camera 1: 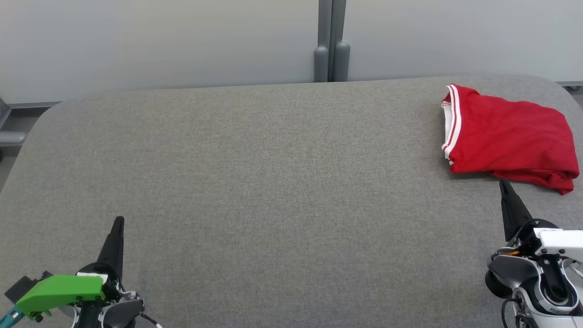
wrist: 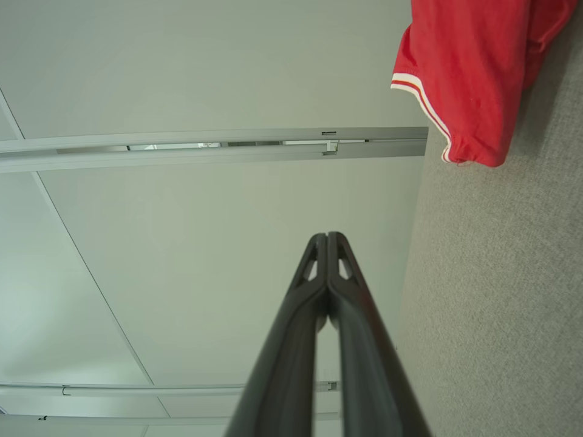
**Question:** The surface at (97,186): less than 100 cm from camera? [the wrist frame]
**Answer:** Yep

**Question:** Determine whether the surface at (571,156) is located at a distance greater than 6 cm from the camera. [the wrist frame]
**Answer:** Yep

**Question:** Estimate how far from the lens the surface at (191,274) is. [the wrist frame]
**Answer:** 69.6 cm

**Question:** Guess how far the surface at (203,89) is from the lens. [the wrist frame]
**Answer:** 52.4 cm

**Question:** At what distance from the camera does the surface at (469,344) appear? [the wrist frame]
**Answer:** 21.5 cm

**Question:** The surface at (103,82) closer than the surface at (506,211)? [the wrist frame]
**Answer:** Nope

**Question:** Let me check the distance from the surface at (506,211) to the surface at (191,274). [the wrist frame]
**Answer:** 64.9 cm

